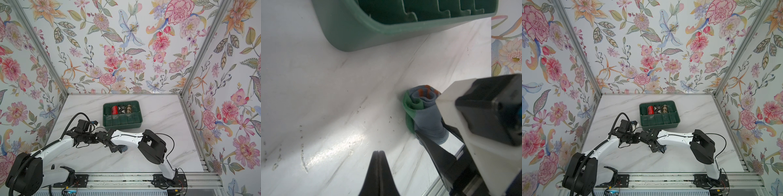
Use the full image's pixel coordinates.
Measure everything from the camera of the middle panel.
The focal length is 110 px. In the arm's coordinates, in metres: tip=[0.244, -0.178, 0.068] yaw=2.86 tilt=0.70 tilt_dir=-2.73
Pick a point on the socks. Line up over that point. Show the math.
Socks: pixel (425, 118)
Where the gripper would land: (352, 135)
Offset right in the picture ≈ 0.098 m
Offset up in the picture ≈ 0.015 m
Picture right, in the arm's axes = (cos(yaw), sin(yaw)) = (cos(2.86), sin(2.86)) = (-0.961, 0.278)
Picture up, in the arm's axes = (-sin(yaw), cos(yaw)) = (-0.278, -0.961)
Move = offset right × picture right + offset up × picture up = 0.098 × (-0.961, 0.278) + 0.015 × (-0.278, -0.961) = (-0.098, 0.013) m
Target = tip + move = (0.244, -0.178) + (-0.098, 0.013) = (0.146, -0.165) m
Distance to move = √((-0.098)² + 0.013²) = 0.099 m
Lined up before the move (within 0.02 m)? 0.099 ≥ 0.02, so no
